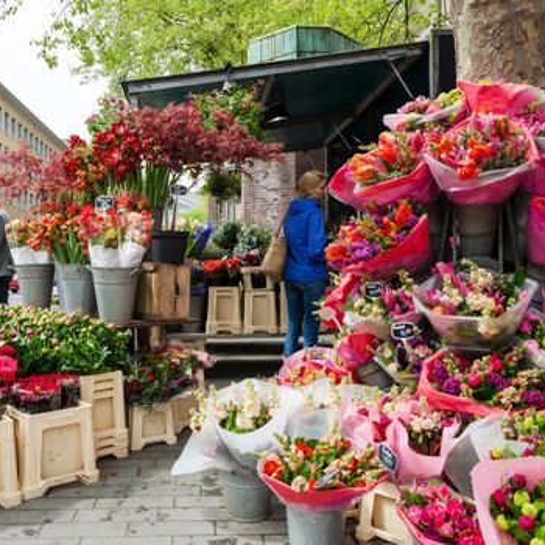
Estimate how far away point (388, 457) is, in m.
2.80
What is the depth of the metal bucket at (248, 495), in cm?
337.3
